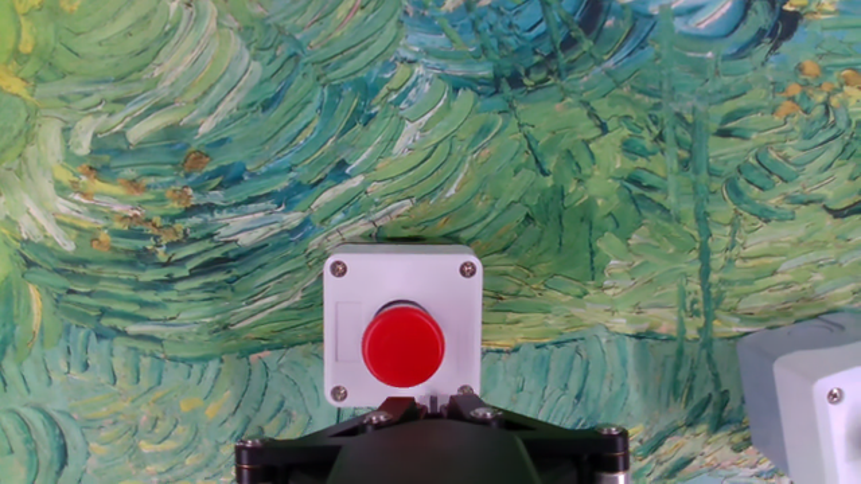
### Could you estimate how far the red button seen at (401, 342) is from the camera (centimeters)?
21.6

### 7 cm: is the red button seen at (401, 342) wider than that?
no

